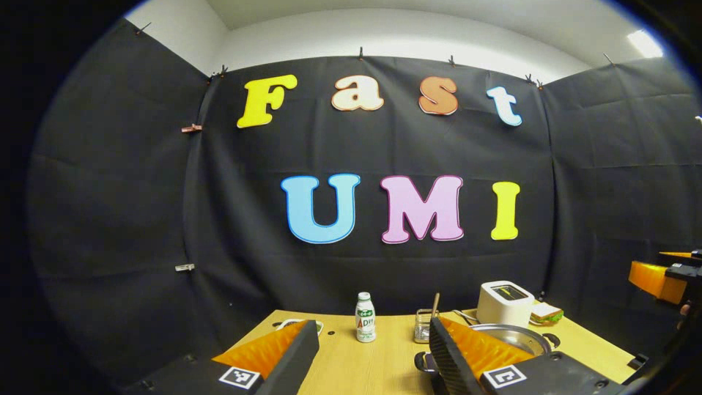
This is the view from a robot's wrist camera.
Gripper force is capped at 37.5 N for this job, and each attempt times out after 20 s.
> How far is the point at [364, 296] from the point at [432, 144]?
about 787 mm
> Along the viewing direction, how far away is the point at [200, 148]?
about 981 mm
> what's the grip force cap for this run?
37.5 N
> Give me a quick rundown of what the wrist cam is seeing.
Fisheye view of a light wood table against a black cloth backdrop with colorful letters spelling "Fast UMI". On the table there's a white bottle with a green label, a metal pot, a white boxy item with a dark panel and a few smaller things. Two gripper fingers with orange pads and square markers come in from the bottom, and nothing appears to be held between them.
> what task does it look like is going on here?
Looks like a tabletop manipulation setup with the gripper open, but the exact task isn't clear.
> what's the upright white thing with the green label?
a bottle
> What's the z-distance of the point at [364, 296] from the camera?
about 653 mm
